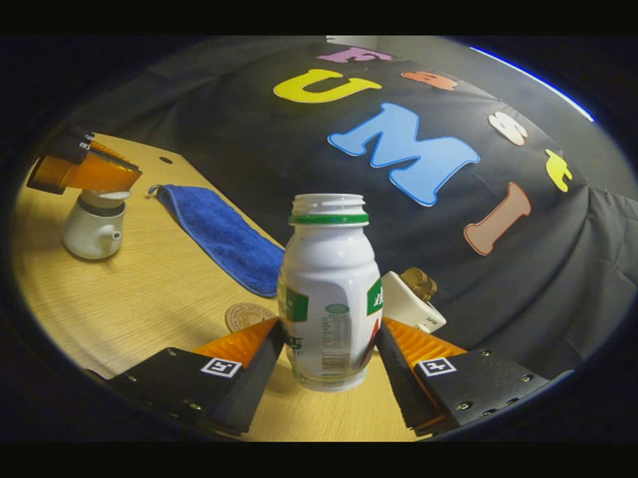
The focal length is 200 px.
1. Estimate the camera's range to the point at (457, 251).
It's roughly 47.4 centimetres from the lens.
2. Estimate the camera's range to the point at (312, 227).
It's roughly 9.8 centimetres from the lens.
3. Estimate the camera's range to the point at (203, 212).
It's roughly 32.2 centimetres from the lens.
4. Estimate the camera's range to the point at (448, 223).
It's roughly 47.1 centimetres from the lens.
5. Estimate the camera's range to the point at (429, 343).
It's roughly 8.7 centimetres from the lens.
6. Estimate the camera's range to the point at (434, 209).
It's roughly 47.3 centimetres from the lens.
